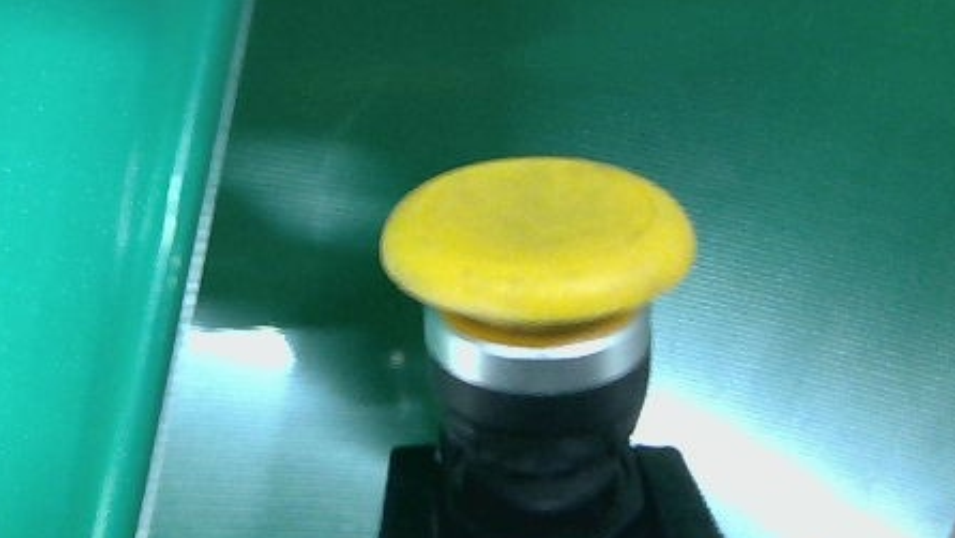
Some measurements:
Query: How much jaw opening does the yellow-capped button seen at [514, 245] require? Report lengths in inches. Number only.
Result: 1.6
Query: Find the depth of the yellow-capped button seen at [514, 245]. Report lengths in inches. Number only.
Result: 4.9
